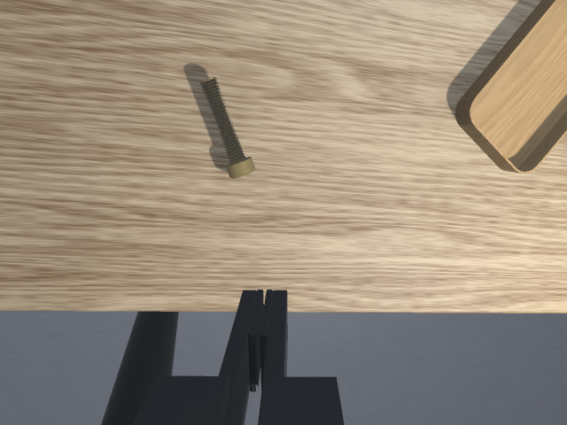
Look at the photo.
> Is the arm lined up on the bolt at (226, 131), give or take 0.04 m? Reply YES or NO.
NO
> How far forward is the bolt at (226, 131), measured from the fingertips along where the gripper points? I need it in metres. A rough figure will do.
Estimated 0.23 m.
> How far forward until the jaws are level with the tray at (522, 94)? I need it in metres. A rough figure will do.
It's 0.31 m.
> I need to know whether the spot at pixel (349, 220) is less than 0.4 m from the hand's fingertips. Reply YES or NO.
YES
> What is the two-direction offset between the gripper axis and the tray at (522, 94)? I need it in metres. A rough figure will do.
The move is 0.25 m right and 0.09 m up.
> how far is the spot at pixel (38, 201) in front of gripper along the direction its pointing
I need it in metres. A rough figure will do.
0.21 m forward.
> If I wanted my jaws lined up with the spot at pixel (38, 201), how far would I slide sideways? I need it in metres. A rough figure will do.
0.21 m left, more or less.
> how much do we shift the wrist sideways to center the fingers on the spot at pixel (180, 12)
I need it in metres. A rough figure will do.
That's 0.09 m left.
